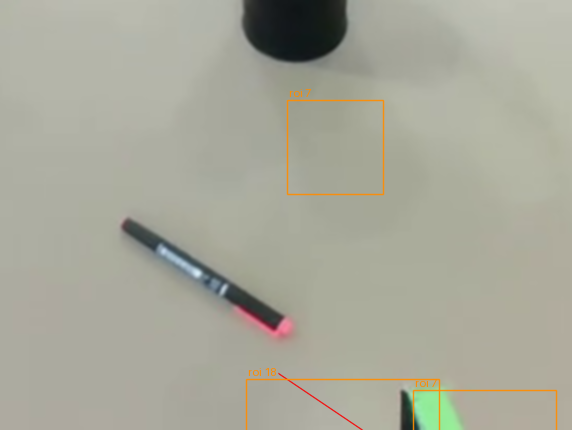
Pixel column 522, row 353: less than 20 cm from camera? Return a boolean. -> False
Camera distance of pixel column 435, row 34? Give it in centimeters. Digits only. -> 58.0
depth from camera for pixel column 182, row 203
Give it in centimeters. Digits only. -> 51.9
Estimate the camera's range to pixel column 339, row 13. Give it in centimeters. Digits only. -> 54.2
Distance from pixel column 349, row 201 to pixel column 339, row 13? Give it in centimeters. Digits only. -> 14.0
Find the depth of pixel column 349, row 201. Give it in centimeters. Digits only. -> 51.9
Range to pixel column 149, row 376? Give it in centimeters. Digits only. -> 46.7
